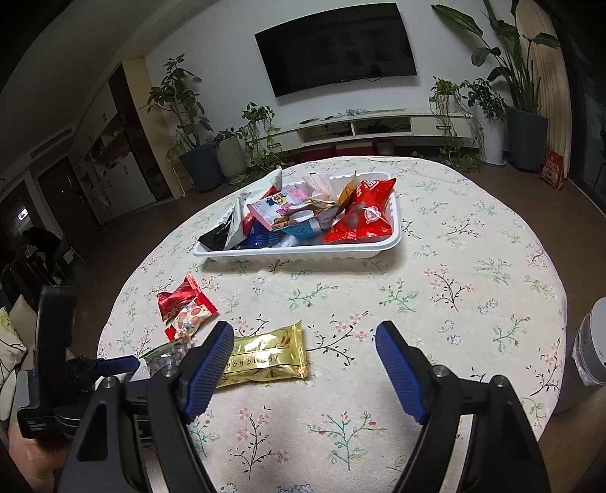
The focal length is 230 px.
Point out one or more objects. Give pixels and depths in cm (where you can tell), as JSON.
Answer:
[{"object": "gold packet", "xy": [265, 356], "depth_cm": 17.6}, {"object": "white cylindrical container", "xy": [592, 341]}]

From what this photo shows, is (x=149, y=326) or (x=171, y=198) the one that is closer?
(x=149, y=326)

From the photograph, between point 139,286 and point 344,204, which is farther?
point 139,286

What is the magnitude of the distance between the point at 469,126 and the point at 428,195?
76.80 inches

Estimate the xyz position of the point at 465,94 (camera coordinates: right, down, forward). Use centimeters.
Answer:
(144.3, -149.5, 127.9)

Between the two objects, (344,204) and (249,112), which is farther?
(249,112)

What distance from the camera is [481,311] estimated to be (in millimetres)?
161

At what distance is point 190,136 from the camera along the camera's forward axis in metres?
2.172

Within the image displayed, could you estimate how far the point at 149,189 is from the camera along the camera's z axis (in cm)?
271.1

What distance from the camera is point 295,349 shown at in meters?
0.182

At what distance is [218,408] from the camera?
0.160 meters

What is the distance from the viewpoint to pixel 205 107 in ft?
6.656

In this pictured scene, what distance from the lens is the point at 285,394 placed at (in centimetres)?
16.2

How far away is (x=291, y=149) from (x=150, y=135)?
1.788 meters

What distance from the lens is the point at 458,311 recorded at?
0.562ft

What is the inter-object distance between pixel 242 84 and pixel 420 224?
249.2cm

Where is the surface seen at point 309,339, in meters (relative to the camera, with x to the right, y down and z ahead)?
(0.005, 0.067, 0.197)

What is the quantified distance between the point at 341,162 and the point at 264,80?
2074mm
